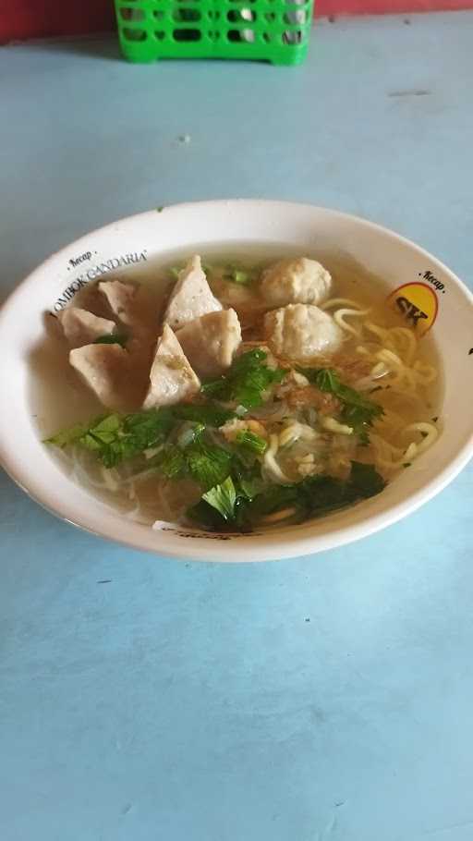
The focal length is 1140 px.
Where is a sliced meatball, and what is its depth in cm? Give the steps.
Position in the image: (170, 373)
Opposite edges: (168, 405), (170, 327)
Size in pixels = √((170 − 168)² + (405 − 327)²) = 78 px
Physical size ≈ 3.1 cm
Distance from the camera = focal length × physical size ÷ size in pixels = 1140 × 3.1 ÷ 78 = 45.3 cm
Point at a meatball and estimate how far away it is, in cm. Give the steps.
Position in the image: (301, 332)
Opposite edges: (264, 327), (343, 338)
Size in pixels = √((343 − 264)² + (338 − 327)²) = 80 px
Physical size ≈ 3.3 cm
Distance from the camera = focal length × physical size ÷ size in pixels = 1140 × 3.3 ÷ 80 = 47.0 cm
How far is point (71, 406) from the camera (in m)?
0.461
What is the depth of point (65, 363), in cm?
47.2
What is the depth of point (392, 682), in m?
0.391
